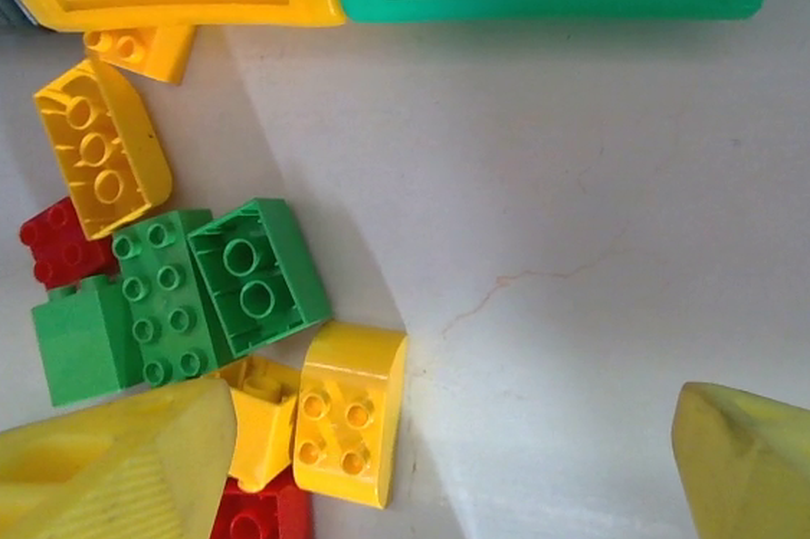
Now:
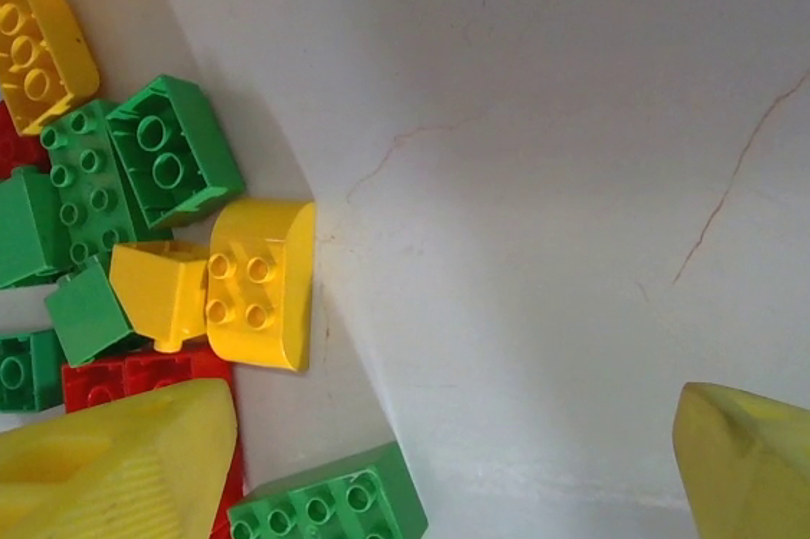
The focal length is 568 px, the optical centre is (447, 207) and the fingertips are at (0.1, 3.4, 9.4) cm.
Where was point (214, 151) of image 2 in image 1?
[305, 279]
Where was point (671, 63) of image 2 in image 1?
[793, 240]
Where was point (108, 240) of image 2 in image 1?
[187, 364]
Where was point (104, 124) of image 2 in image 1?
[184, 239]
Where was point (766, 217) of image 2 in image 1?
out of view
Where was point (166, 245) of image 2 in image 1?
[243, 363]
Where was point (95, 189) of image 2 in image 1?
[173, 307]
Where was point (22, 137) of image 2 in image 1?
[90, 241]
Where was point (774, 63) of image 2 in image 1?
out of view
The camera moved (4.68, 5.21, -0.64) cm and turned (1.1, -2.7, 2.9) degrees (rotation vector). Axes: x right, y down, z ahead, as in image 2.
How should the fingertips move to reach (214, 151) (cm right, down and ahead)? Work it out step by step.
Match in image 1: (305, 279)
Lens distortion: small
Corrected for the turn = (305, 279) rotated by (-1.1, 2.7, -2.9) degrees = (337, 296)
Shift in y = 296 - 151 = 145 px
Pixels from centre = 296 - 207 = 89 px
Depth = (focal length · move down - pixels from centre · move ahead) / shift = (568 · 5.21 - 89 · (-0.64)) / 145 = (2959.28 - (-56.96)) / 145 = 3016.24 / 145 = 20.8 cm
Right of the camera = (x - centre x) · depth / focal length = (214 - 447) · 20.8 / 568 = -8.5 cm
Down from the camera = (y - centre y) · depth / focal length = (151 - 207) · 20.8 / 568 = -2.1 cm
From the fingertips = (right, down, depth) - fingertips = (-8.5, -2.1, 20.8) - (0.1, 3.4, 9.4) = (-8.6, -5.5, 11.4) cm
Between the fingers? no
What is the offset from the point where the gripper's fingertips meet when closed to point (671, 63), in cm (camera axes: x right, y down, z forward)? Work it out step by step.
Match in image 1: (793, 240)
Lens distortion: small
Corrected for the turn = (793, 240) rotated by (-1.1, 2.7, -2.9) degrees = (833, 233)
Shift in y = 233 - 63 = 170 px
Pixels from centre = 233 - 207 = 26 px
Depth = (focal length · move down - pixels from centre · move ahead) / shift = (568 · 5.21 - 26 · (-0.64)) / 170 = (2959.28 - (-16.64)) / 170 = 2975.92 / 170 = 17.5 cm
Right of the camera = (x - centre x) · depth / focal length = (671 - 447) · 17.5 / 568 = 6.9 cm
Down from the camera = (y - centre y) · depth / focal length = (63 - 207) · 17.5 / 568 = -4.4 cm
From the fingertips = (right, down, depth) - fingertips = (6.9, -4.4, 17.5) - (0.1, 3.4, 9.4) = (6.8, -7.8, 8.1) cm
Between the fingers? no
